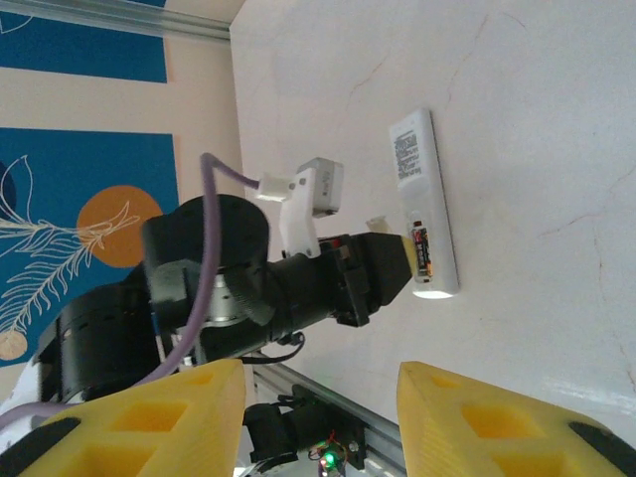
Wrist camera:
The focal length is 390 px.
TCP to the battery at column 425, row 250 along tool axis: 261mm
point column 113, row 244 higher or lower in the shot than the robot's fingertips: higher
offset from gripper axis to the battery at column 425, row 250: right: 101mm, down: 107mm
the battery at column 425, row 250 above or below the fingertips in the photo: above
